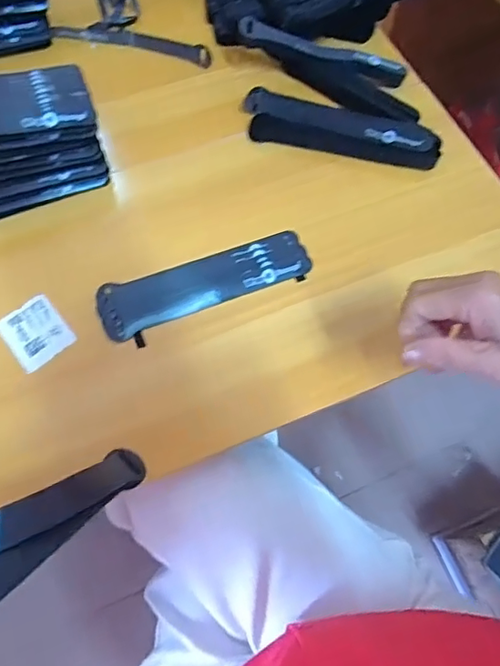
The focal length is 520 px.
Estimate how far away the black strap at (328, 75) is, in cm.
58.7
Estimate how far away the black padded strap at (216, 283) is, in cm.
48.5
